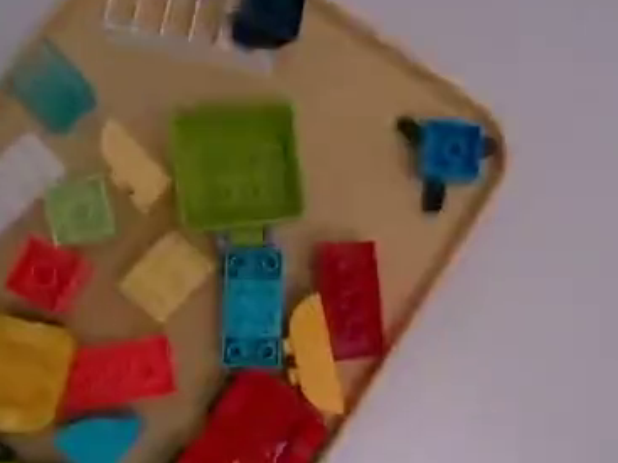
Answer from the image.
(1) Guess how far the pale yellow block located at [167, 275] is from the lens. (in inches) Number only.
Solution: 14.0
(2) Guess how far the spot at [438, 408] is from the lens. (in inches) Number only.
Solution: 14.8
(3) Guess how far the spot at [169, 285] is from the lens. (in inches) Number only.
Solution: 14.0
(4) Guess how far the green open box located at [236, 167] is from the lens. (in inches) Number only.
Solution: 13.9
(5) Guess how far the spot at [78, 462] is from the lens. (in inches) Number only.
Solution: 12.7
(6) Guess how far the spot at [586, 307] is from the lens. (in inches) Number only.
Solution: 15.4
